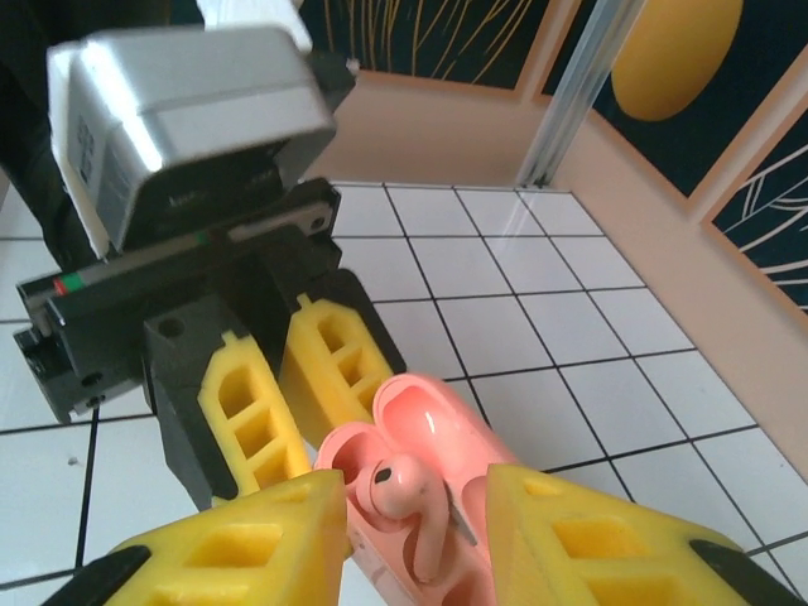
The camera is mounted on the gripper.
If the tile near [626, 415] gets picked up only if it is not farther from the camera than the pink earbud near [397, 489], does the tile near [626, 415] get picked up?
No
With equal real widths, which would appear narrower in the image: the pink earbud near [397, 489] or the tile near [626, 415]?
The tile
